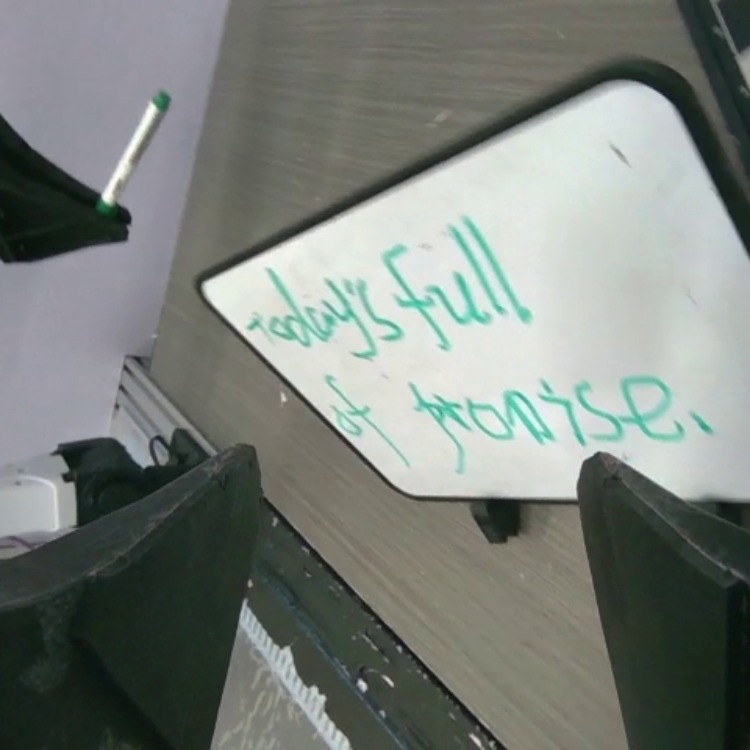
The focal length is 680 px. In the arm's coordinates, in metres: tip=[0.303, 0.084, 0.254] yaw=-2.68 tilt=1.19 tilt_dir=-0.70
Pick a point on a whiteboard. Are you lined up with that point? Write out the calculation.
Whiteboard: at (511, 319)
Spot straight below the gripper: (743, 472)
Offset right in the picture: about -0.065 m
Offset up in the picture: about 0.066 m
Picture right, in the arm's axes = (cos(yaw), sin(yaw)) = (cos(-2.68), sin(-2.68)) = (-0.895, -0.445)
Picture up, in the arm's axes = (-sin(yaw), cos(yaw)) = (0.445, -0.895)
Move = offset right * picture right + offset up * picture up = -0.065 * (-0.895, -0.445) + 0.066 * (0.445, -0.895) = (0.088, -0.030) m
Target = tip + move = (0.303, 0.084) + (0.088, -0.030) = (0.391, 0.054) m
Distance to move = sqrt(0.088^2 + (-0.030)^2) = 0.093 m
Lined up (within 0.02 m)? 0.093 >= 0.02, so no
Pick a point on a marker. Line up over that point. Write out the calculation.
Marker: at (111, 199)
Spot straight below the gripper: (743, 472)
Offset right in the picture: about -0.383 m
Offset up in the picture: about 0.202 m
Picture right, in the arm's axes = (cos(yaw), sin(yaw)) = (cos(-2.68), sin(-2.68)) = (-0.895, -0.445)
Picture up, in the arm's axes = (-sin(yaw), cos(yaw)) = (0.445, -0.895)
Move = offset right * picture right + offset up * picture up = -0.383 * (-0.895, -0.445) + 0.202 * (0.445, -0.895) = (0.433, -0.010) m
Target = tip + move = (0.303, 0.084) + (0.433, -0.010) = (0.736, 0.074) m
Distance to move = sqrt(0.433^2 + (-0.010)^2) = 0.433 m
Lined up already (within 0.02 m)? 0.433 >= 0.02, so no
